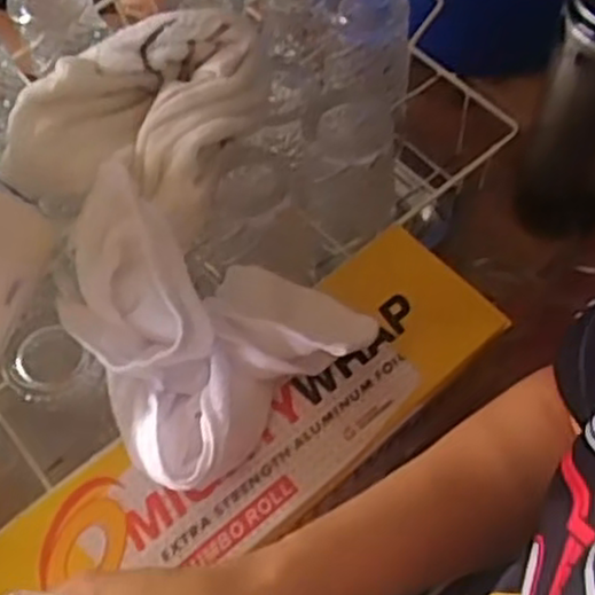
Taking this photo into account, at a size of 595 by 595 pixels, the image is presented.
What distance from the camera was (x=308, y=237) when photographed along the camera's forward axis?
0.672 m

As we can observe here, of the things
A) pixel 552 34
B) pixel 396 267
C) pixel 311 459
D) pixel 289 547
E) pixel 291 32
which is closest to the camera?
pixel 289 547

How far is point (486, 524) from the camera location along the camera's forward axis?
1.327 feet

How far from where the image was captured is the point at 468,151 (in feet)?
2.337

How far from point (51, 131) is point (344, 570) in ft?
1.055

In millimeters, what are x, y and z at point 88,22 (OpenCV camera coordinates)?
(-155, -204, 643)

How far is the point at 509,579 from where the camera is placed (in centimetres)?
46.6

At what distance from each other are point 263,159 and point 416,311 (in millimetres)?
139

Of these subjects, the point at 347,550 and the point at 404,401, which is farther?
the point at 404,401

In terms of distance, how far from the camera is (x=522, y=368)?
25.07 inches

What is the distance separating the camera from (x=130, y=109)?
0.555 metres

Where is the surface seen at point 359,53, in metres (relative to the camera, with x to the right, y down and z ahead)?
(0.044, -0.173, 0.611)

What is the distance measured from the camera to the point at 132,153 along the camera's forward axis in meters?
0.534

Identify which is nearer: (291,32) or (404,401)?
(404,401)

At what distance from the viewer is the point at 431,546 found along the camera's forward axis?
1.285 feet

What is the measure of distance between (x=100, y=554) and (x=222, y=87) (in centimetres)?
28.8

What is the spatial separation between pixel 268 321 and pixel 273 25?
294 millimetres

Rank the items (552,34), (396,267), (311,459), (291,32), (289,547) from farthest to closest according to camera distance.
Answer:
(552,34) > (291,32) > (396,267) > (311,459) > (289,547)

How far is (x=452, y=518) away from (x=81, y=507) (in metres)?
0.229

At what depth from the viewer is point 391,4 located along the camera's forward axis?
61.5cm

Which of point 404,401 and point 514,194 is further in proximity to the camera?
point 514,194

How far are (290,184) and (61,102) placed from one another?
0.492 feet

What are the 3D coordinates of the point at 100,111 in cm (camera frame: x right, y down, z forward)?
(-12.4, -11.7, 54.4)
